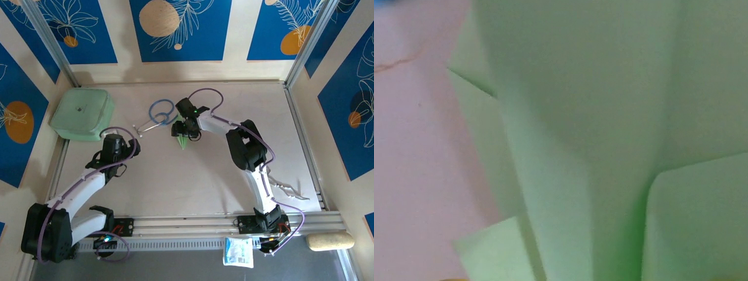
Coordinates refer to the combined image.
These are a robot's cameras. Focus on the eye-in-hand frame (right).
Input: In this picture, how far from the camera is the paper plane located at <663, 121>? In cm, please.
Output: 9.1 centimetres
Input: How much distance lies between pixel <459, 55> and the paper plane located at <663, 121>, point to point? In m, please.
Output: 0.060 metres
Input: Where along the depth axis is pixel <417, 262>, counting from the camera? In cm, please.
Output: 12.9 centimetres
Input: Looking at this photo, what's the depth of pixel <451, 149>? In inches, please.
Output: 4.6 inches
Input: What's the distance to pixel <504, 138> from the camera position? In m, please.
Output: 0.109 metres
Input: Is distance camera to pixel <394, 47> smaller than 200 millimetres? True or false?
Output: true
